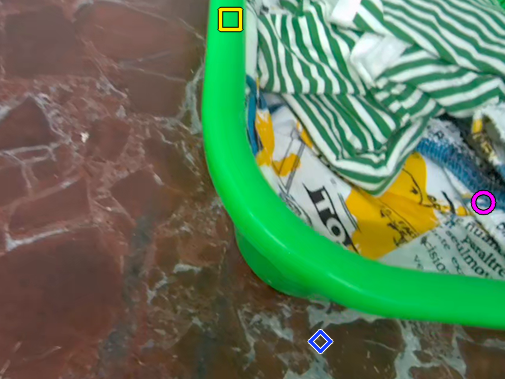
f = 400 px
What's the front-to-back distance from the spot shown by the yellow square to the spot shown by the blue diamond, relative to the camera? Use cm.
4.8

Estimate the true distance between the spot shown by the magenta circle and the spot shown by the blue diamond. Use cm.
11.9

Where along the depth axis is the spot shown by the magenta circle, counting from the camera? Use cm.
25.3

